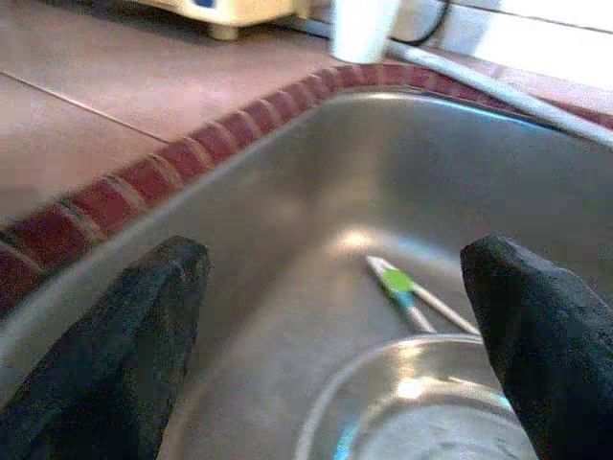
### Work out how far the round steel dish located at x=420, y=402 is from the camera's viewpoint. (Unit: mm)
roughly 200 millimetres

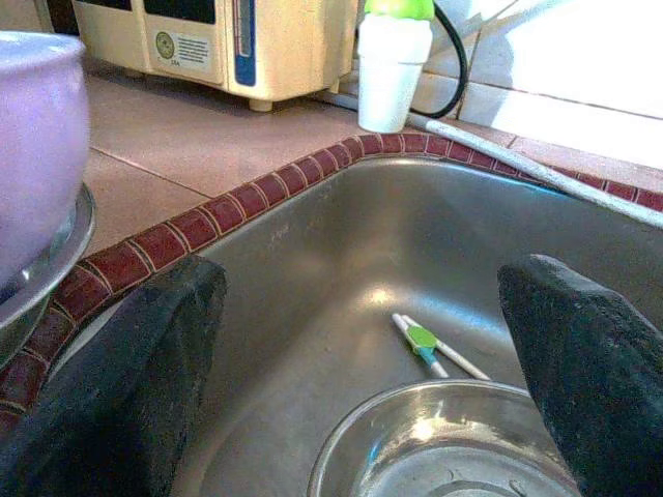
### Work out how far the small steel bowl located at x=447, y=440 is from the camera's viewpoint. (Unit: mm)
roughly 230 millimetres

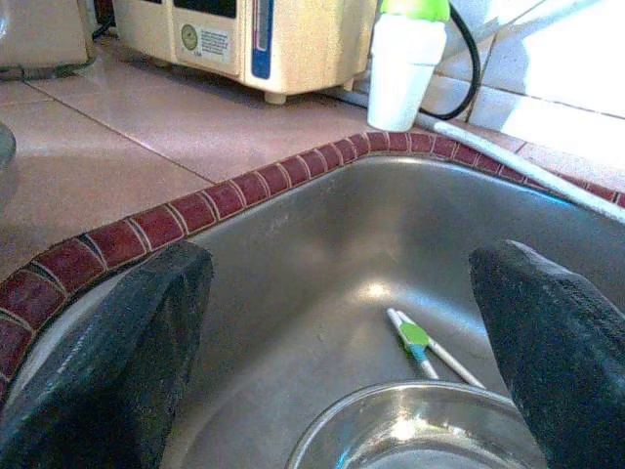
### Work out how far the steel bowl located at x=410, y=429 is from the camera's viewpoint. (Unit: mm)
roughly 216 millimetres

